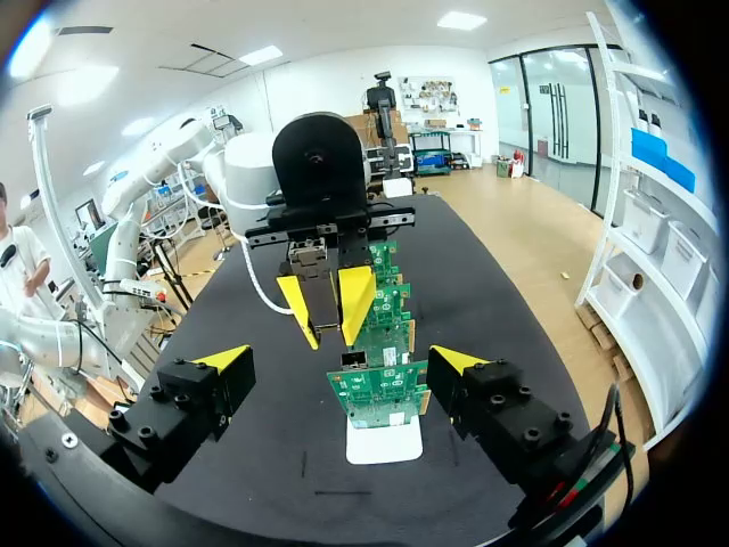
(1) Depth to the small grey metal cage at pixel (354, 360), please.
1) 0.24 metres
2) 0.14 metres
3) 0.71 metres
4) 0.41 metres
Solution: 2)
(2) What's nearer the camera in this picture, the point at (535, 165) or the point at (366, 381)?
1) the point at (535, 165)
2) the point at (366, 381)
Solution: 2)
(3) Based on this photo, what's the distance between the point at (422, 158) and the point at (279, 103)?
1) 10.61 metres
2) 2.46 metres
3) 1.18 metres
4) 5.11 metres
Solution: 2)
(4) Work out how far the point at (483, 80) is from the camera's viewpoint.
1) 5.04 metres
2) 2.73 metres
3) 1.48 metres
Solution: 2)
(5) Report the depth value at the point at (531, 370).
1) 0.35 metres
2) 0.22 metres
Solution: 2)
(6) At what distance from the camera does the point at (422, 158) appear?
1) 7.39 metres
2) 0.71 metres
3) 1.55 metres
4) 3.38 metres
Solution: 4)
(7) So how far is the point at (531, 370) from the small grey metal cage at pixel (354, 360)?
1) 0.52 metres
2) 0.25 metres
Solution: 2)
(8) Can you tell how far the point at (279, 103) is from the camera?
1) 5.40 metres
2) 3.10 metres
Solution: 2)
